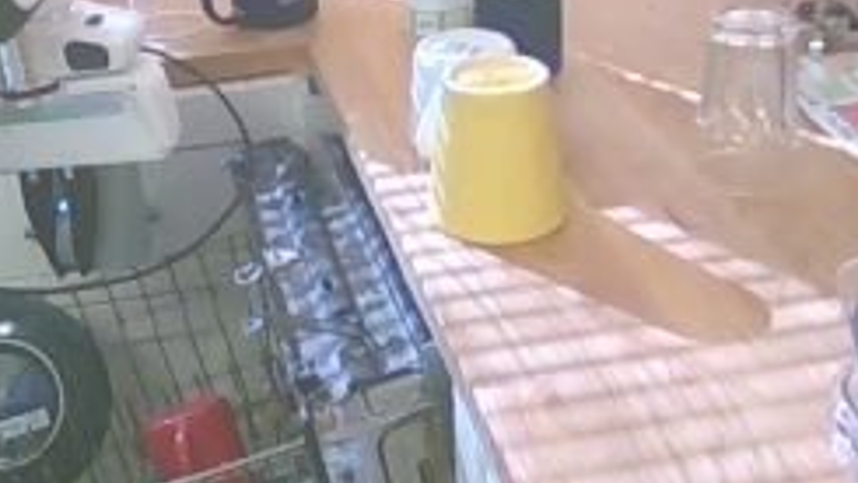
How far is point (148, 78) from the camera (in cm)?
101.2
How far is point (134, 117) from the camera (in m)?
1.006
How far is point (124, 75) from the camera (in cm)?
98.8
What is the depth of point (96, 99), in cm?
100.9
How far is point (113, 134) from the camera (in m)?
1.016
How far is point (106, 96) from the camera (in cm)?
100.6
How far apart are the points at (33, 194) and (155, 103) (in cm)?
12.8
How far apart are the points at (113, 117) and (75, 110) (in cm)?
3.0
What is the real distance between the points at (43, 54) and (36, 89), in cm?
3.6
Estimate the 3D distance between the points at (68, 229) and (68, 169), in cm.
5.2
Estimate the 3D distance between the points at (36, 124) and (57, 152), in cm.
2.6
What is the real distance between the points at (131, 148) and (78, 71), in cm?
7.4
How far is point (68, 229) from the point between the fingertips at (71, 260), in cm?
3.7
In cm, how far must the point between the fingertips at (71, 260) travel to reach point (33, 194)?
6.8
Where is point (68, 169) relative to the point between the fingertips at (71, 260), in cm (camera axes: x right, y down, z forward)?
0.7, -7.4, -4.7
